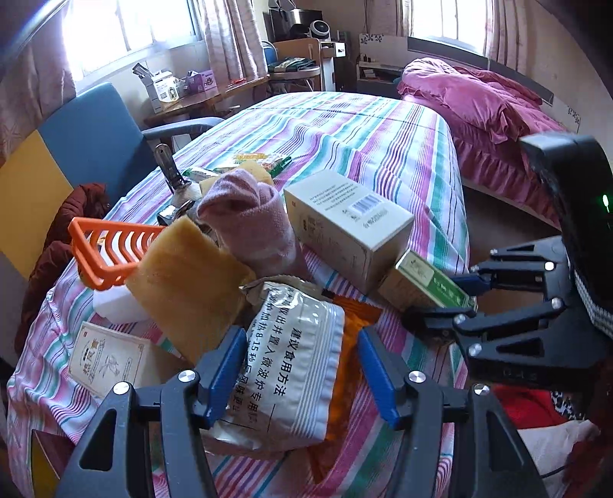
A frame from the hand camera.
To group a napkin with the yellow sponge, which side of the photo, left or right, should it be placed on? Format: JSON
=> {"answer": "left"}
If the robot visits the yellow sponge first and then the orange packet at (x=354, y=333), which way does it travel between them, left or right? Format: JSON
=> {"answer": "right"}
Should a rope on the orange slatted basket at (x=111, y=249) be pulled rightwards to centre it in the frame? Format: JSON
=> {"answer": "yes"}
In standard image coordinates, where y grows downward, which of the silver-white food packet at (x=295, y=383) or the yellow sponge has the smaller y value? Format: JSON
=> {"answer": "the yellow sponge"}
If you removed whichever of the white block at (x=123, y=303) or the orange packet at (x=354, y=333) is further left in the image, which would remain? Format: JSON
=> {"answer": "the orange packet"}
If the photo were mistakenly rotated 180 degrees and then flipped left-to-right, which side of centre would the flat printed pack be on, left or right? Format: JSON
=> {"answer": "left"}
